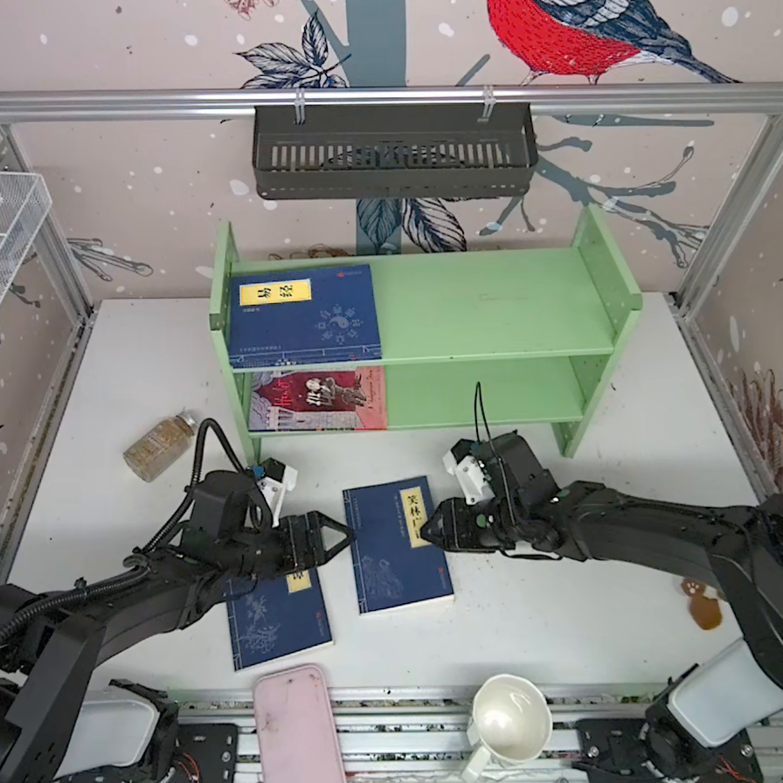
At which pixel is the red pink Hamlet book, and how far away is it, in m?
(297, 399), 0.925 m
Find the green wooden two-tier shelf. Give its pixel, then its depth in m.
(461, 349), 0.790 m
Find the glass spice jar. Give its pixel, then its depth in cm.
(148, 456), 95.9 cm
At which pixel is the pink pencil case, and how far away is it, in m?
(302, 747), 0.731 m
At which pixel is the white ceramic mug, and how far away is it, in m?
(511, 719), 0.758 m
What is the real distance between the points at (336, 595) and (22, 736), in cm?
49.5
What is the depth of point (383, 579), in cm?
87.3
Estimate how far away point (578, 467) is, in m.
1.001
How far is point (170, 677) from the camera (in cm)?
80.7
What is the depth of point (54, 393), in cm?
116.0
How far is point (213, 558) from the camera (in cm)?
70.5
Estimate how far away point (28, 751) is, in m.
0.414
